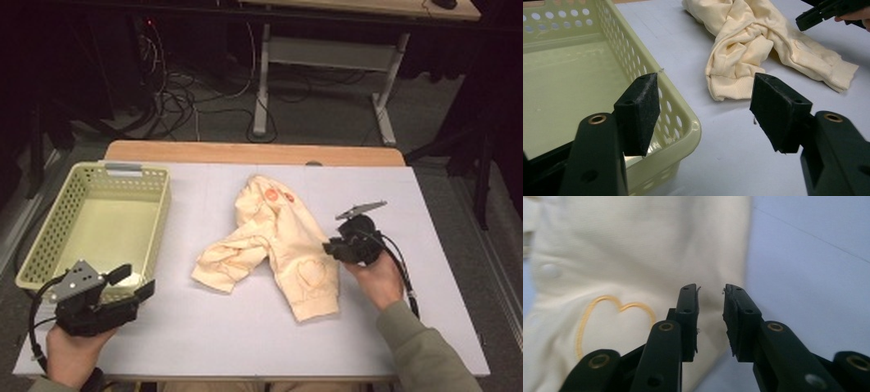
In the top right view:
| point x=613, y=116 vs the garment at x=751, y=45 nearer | Point x=613, y=116 |
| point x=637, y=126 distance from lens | 3.0 in |
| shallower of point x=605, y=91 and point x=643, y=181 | Point x=643, y=181 |
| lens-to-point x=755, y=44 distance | 10.4 in |
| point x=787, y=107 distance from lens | 3.0 in |
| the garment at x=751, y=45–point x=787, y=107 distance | 8.2 in |
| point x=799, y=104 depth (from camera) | 2.9 in |
